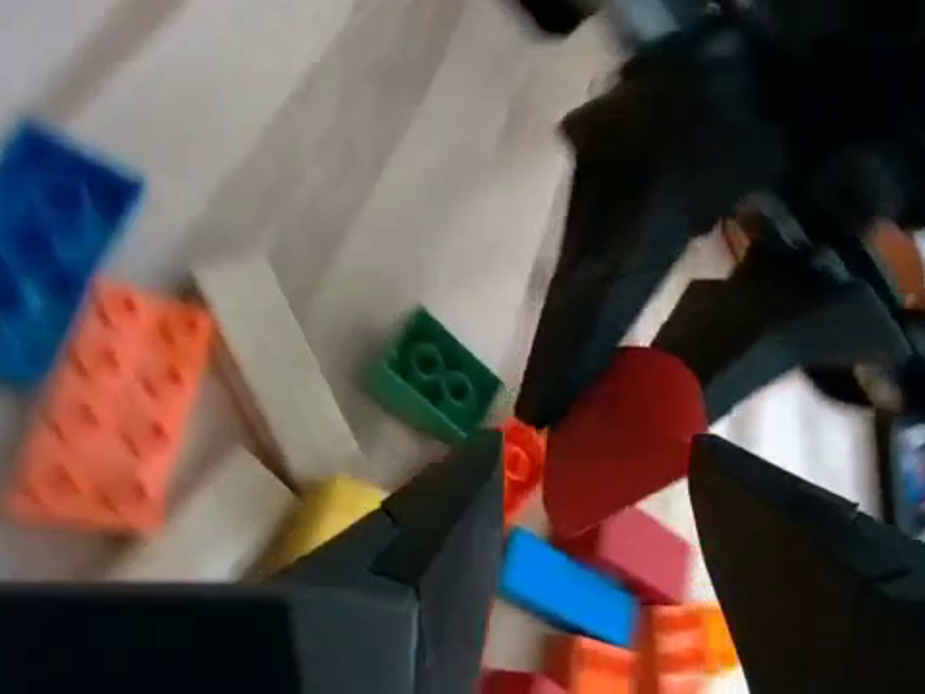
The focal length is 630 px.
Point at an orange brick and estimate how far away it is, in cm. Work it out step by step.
Pixel: (101, 446)
Edge pixels: (78, 527), (146, 296)
Size in pixels = √((146 − 78)² + (527 − 296)²) = 241 px
Actual size ≈ 6.2 cm
Depth = focal length × actual size / size in pixels = 630 × 6.2 / 241 = 16.2 cm
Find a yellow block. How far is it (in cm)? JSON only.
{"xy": [340, 500], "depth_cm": 18.6}
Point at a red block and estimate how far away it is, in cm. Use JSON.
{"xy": [627, 548], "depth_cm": 26.8}
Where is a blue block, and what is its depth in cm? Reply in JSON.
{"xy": [10, 257], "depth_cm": 15.4}
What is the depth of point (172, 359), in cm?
17.3
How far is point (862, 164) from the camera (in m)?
0.145
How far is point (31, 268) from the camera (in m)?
0.156
